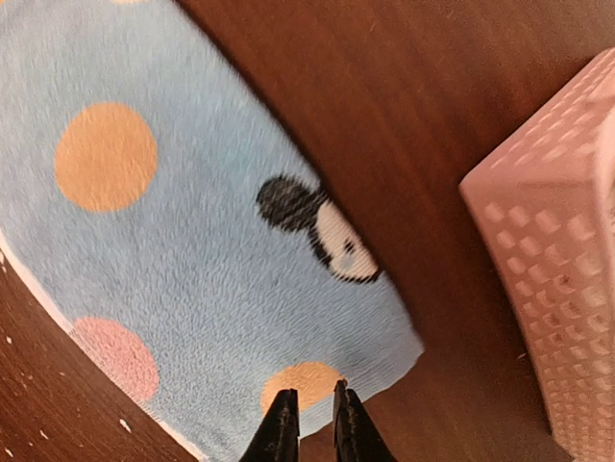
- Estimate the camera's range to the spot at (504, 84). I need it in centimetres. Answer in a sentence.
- In camera coordinates, the spot at (504, 84) has a depth of 14 cm.
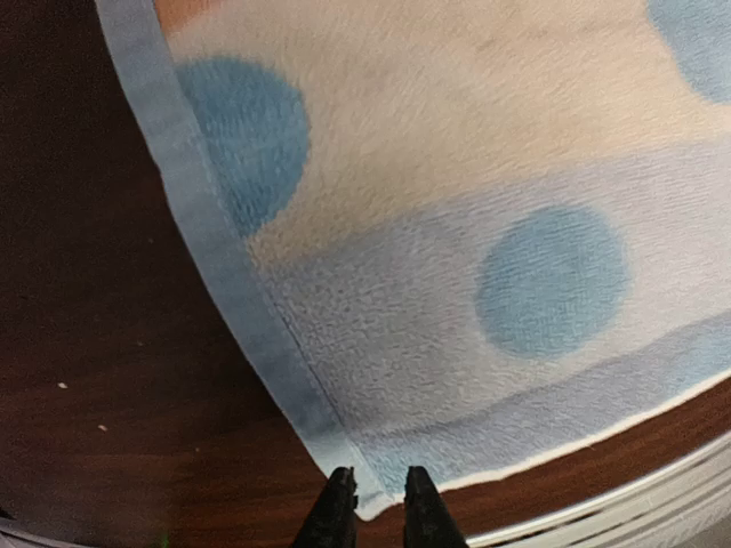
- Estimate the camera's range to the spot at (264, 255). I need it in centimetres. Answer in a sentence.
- In camera coordinates, the spot at (264, 255) has a depth of 9 cm.
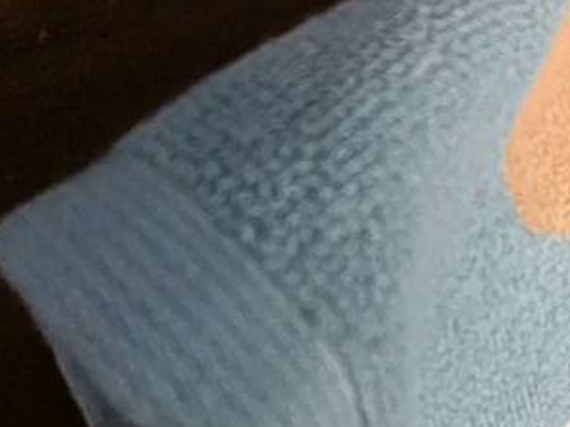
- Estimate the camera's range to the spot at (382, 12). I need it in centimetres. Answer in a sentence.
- In camera coordinates, the spot at (382, 12) has a depth of 6 cm.
